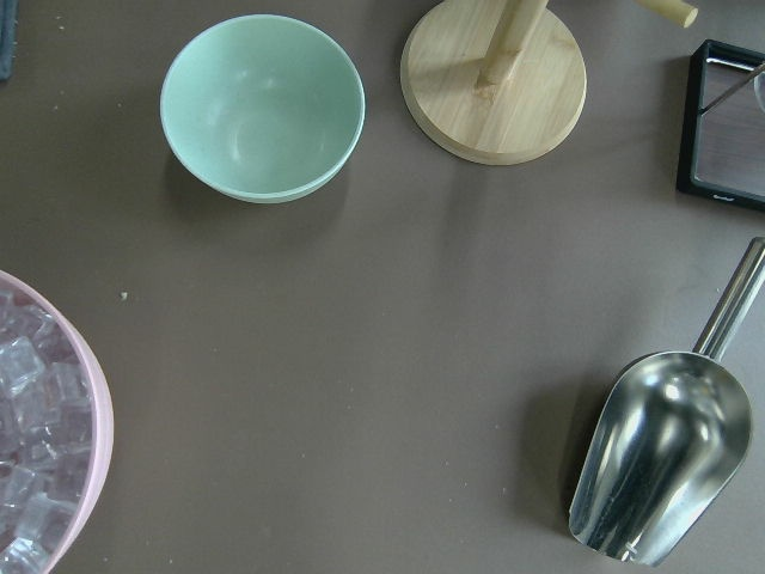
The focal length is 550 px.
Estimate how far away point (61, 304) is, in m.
0.386
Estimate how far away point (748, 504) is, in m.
0.393
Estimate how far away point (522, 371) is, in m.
0.401
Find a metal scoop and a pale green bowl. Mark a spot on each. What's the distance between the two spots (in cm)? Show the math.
Metal scoop: pixel (671, 441), depth ≈ 37.5 cm
Pale green bowl: pixel (261, 102), depth ≈ 41.3 cm
Gap across the image ≈ 37.6 cm
Depth gap = 41.3 − 37.5 = 3.8 cm
Total distance = √(gap across the image² + depth gap²) = √(37.6² + 3.8²) = 37.8 cm
